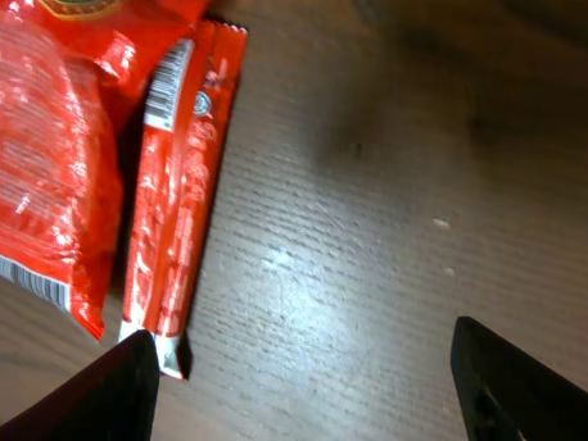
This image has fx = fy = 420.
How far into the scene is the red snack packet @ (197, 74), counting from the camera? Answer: The red snack packet @ (197, 74) sits 14.5 centimeters from the camera.
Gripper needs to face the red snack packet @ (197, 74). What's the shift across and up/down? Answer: The horizontal and vertical correction to target the red snack packet @ (197, 74) is 3.4 centimeters left and 5.3 centimeters up.
